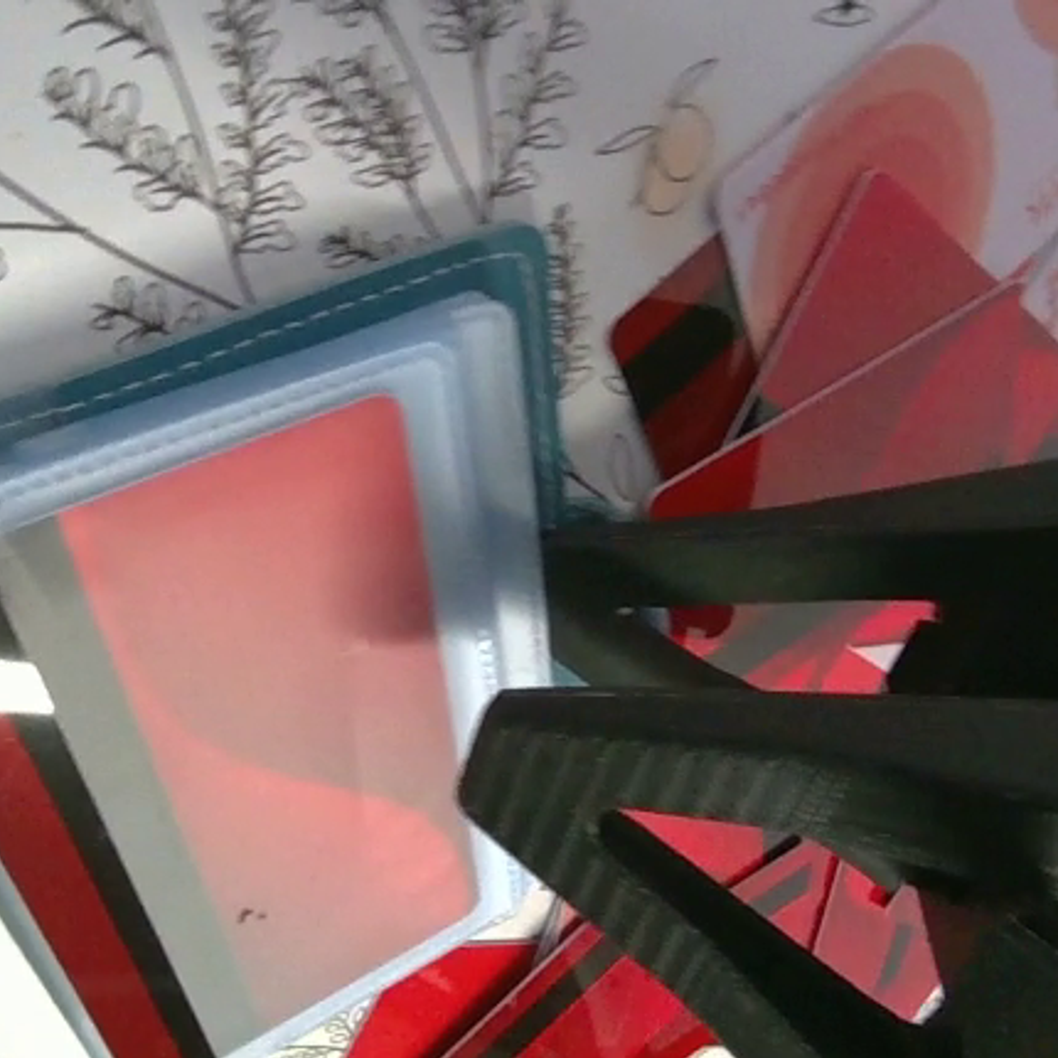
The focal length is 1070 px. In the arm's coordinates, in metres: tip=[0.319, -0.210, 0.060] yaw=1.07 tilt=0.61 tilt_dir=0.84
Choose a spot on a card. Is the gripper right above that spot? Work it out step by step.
Card: at (161, 658)
Spot straight below the gripper: (263, 717)
Error right in the image ≈ -0.010 m
Error up in the image ≈ 0.012 m
Image right, in the arm's axes = (cos(yaw), sin(yaw)) = (cos(1.07), sin(1.07)) = (0.480, 0.877)
Image up, in the arm's axes = (-sin(yaw), cos(yaw)) = (-0.877, 0.480)
Move = error right × image right + error up × image up = -0.010 × (0.480, 0.877) + 0.012 × (-0.877, 0.480) = (-0.015, -0.003) m
Goal = tip + move = (0.319, -0.210) + (-0.015, -0.003) = (0.304, -0.213) m
Distance to move = √((-0.015)² + (-0.003)²) = 0.015 m
Lined up (within 0.02 m)? 0.015 < 0.02, so yes
